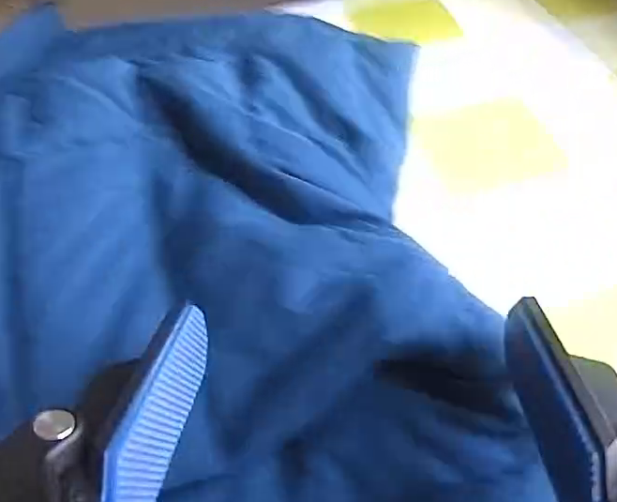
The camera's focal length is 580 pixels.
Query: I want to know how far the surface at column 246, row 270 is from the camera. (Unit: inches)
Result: 6.2 inches.
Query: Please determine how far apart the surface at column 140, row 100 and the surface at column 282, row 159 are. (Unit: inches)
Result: 2.9 inches.
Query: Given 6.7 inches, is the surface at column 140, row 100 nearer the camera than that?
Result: No.
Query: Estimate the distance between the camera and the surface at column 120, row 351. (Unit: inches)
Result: 6.0 inches.
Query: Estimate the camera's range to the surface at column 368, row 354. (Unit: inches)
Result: 5.4 inches.
